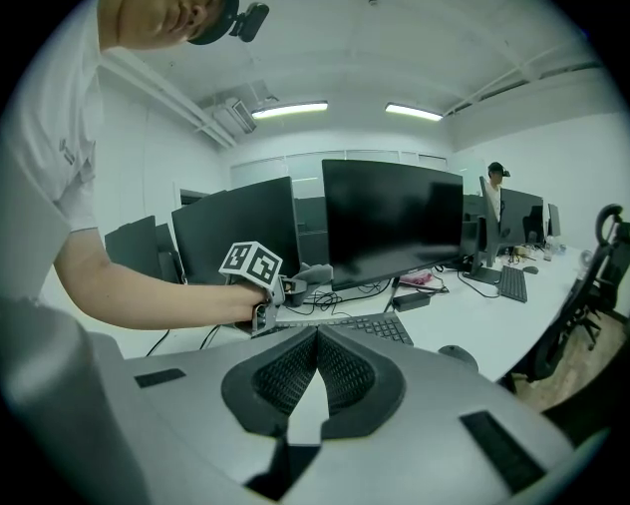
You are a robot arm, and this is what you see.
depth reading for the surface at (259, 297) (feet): 0.9
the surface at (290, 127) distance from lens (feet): 8.2
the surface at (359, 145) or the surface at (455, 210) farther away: surface at (359, 145)
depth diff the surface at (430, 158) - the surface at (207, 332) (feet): 7.2
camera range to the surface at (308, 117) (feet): 8.1
